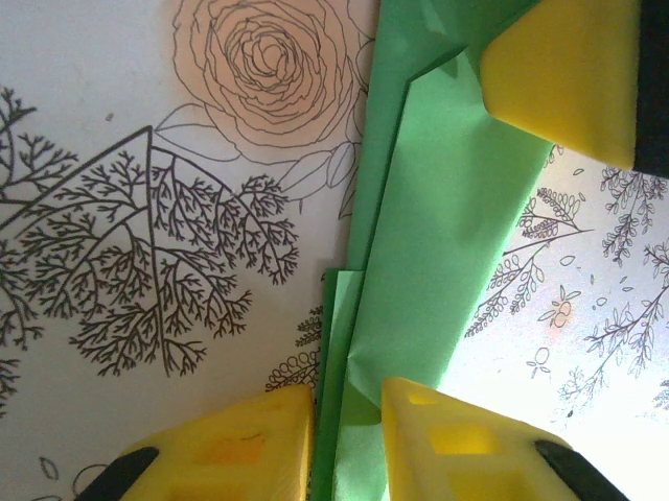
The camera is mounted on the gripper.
distance camera the folded layers at (439, 240)
Use mm. Just the number.
Answer:
102
Guess how far point (283, 265) is from the lens. Use mm. Just the number.
Answer:
88
Point (293, 120) is how far from the camera (mm)? Just the number.
Answer:
86
What is the Euclidean distance between the folded layers at (439, 240) and point (583, 170) (mm)? Just the number.
Answer:
60
